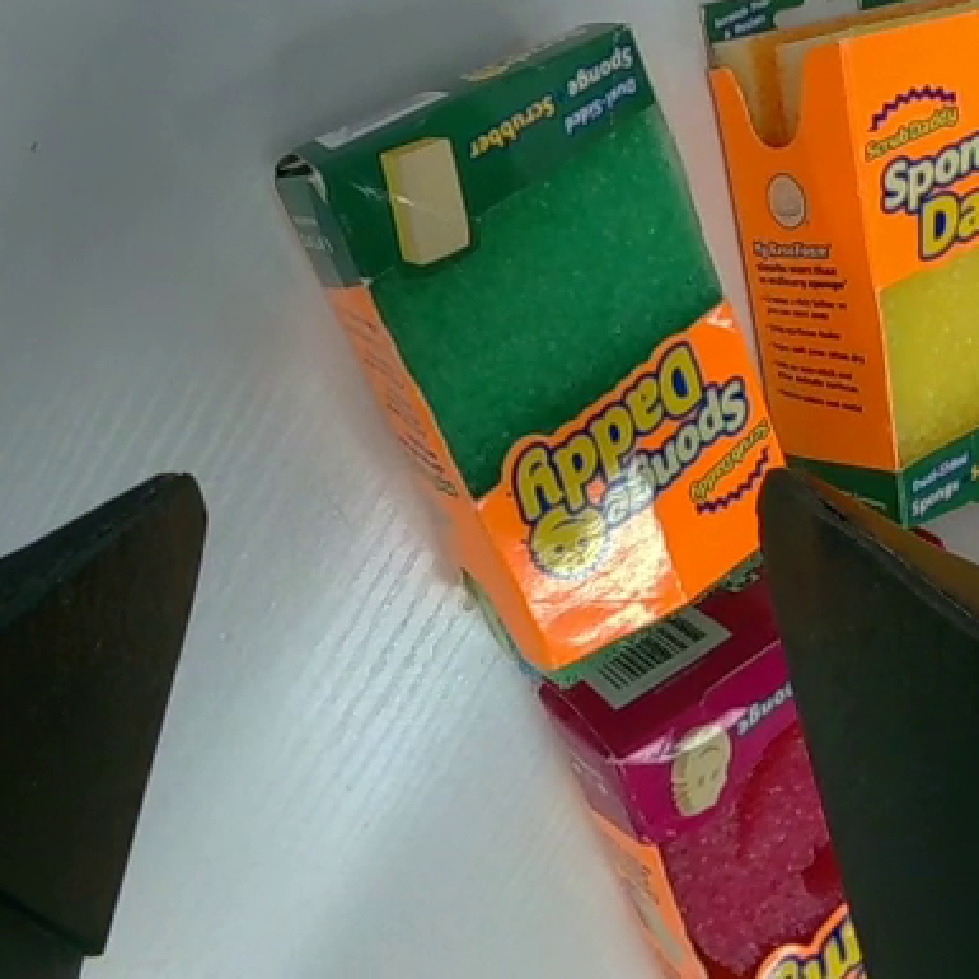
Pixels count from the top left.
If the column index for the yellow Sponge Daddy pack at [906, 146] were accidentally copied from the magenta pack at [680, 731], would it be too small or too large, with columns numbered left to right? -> Too small
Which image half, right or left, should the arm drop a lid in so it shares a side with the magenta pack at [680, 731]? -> Right
